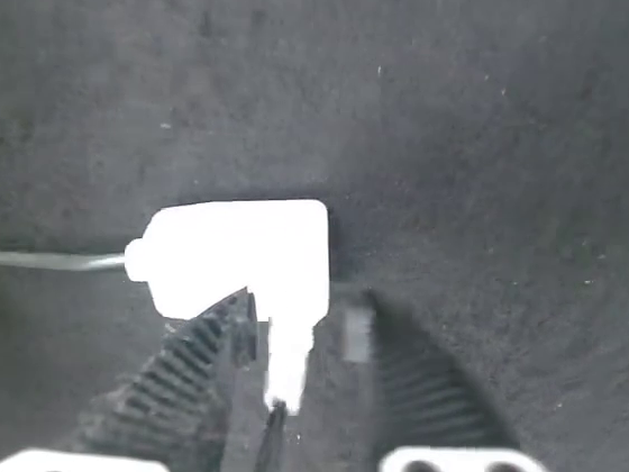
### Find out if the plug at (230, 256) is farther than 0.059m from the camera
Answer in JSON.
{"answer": true}

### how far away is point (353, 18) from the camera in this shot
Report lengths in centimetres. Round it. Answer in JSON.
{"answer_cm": 13}

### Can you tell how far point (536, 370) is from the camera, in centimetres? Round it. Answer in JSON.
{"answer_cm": 17}

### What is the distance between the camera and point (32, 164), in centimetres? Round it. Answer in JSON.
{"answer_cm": 14}

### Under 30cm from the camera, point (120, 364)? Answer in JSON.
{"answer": true}

